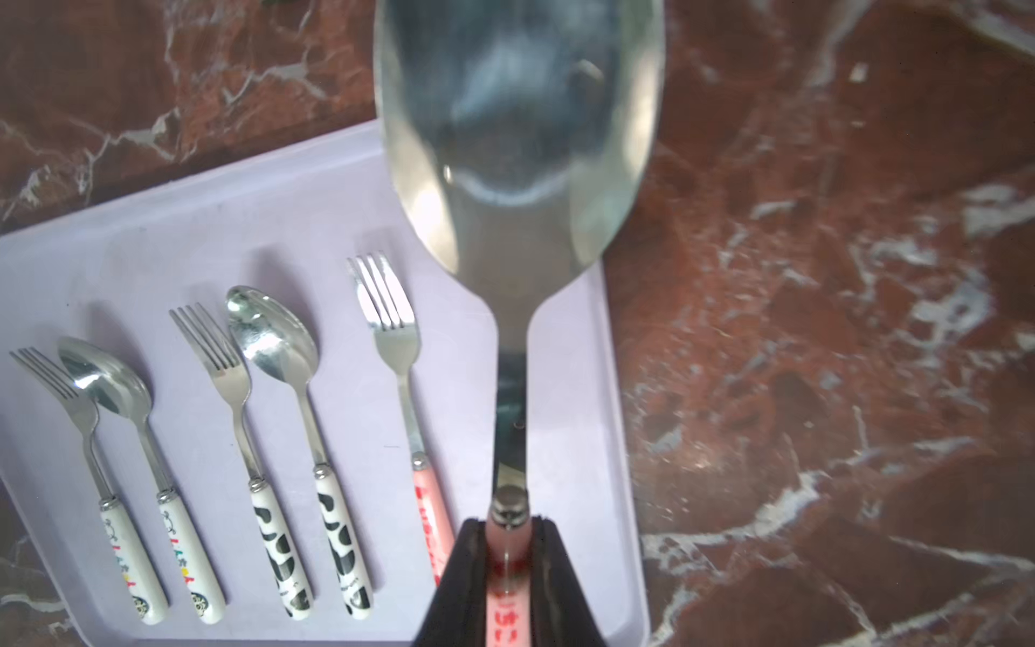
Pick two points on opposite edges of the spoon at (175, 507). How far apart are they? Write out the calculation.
Actual size ≈ 17.0 cm
Opposite edges: (87, 342), (224, 598)
Size in pixels = √((224 - 87)² + (598 - 342)²) = 290 px
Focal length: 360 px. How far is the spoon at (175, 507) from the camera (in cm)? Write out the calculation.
Depth = focal length · actual size / size in pixels = 360 · 17.0 / 290 = 21.1 cm
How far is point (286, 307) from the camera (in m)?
0.19
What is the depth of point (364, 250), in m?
0.17
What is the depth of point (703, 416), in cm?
16.6
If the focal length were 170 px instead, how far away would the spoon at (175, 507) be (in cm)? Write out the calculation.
Depth = focal length · actual size / size in pixels = 170 · 17.0 / 290 = 10.0 cm
